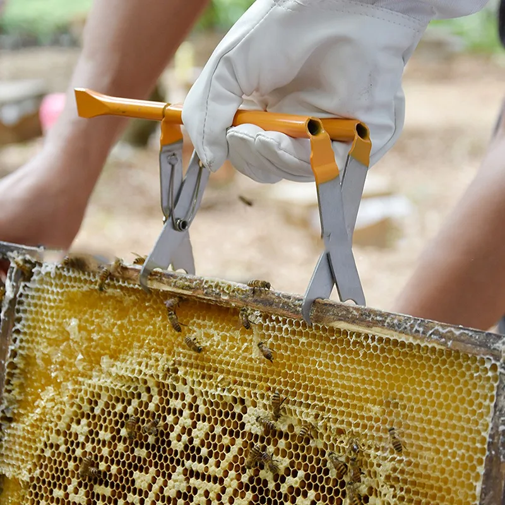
Q: Estimate, in the real 3D scene, the distance from the bee on wooden bar near column 108, row 273 to the spot at pixel column 358, row 387. Use millimetres. Format: JSON
A: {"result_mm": 165}
Q: Looking at this photo, what's the depth of the bee on wooden bar near column 108, row 273, in millimetres? Format: JSON
A: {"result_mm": 595}
Q: Please tell me the depth of the spot at pixel column 239, row 78 as seen from the camera. Use millimetres. Format: JSON
A: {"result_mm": 560}
Q: Work out how far the spot at pixel column 239, row 78 is from the spot at pixel column 346, row 278. Use millimetres. Format: JSON
A: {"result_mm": 126}
Q: Let me know the depth of the spot at pixel column 358, row 387. Use millimetres. Format: JSON
A: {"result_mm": 537}
